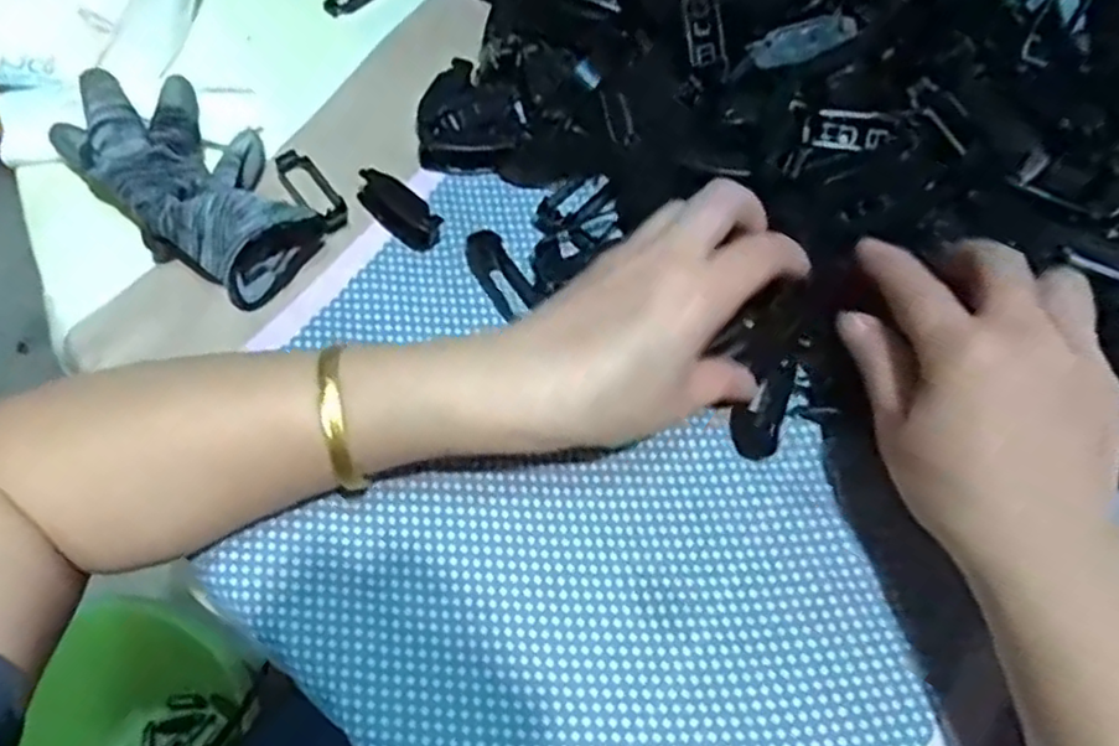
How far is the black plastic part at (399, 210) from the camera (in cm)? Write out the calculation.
Edges: (360, 174), (439, 239)
Real size ≈ 5.0 cm
Size in the image = √((439 - 360)² + (239 - 174)²) = 102 px
Focal length ≈ 800 px
Distance = focal length · real size / size in the image = 800 · 5.0 / 102 = 39.2 cm
